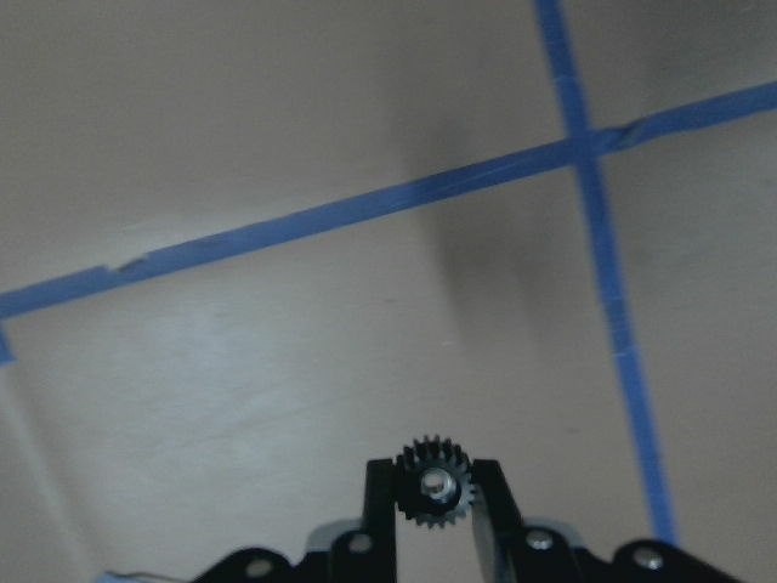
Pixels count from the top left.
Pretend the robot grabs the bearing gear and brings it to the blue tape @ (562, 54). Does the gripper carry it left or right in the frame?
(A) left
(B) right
(B)
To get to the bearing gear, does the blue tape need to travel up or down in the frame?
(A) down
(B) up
(A)
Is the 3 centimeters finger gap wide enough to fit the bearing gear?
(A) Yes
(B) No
(A)
